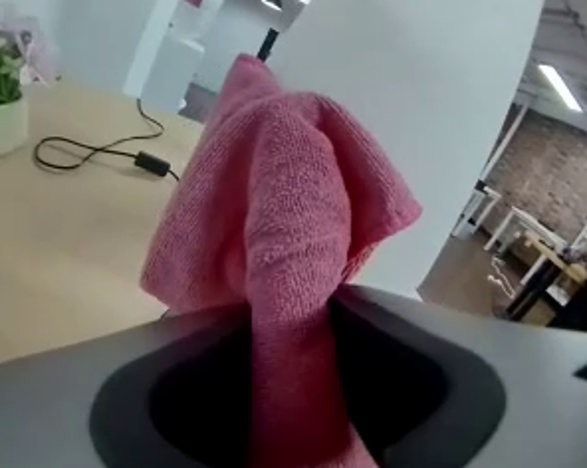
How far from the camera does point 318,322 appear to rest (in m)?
0.10

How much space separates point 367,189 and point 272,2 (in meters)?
5.36

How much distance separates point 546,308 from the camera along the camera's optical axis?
3273mm

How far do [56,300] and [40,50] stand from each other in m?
0.29

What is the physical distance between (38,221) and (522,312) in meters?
3.45

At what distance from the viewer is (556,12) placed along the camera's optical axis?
81.42 inches

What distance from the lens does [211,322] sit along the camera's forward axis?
89 millimetres

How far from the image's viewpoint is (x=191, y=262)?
0.12 metres

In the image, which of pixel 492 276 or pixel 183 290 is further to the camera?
pixel 492 276

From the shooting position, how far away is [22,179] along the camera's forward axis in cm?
31.4

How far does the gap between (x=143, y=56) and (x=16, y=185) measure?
3.397 feet

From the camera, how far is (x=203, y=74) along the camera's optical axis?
14.810 feet

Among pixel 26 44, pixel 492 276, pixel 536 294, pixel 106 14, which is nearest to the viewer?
pixel 26 44

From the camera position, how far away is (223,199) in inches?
4.28

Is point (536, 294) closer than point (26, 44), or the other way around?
point (26, 44)

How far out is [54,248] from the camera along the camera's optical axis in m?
0.29

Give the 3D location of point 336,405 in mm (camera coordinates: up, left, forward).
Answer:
(-62, -15, 107)

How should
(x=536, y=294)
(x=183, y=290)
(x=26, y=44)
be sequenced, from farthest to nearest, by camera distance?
(x=536, y=294) → (x=26, y=44) → (x=183, y=290)

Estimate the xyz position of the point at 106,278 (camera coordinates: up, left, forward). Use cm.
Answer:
(-5.8, 20.0, 30.4)

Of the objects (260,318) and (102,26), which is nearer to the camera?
(260,318)

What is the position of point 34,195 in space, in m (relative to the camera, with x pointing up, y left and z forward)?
(0.026, 0.329, 0.312)

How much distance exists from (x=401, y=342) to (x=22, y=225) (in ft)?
1.27

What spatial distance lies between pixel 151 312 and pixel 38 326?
110mm
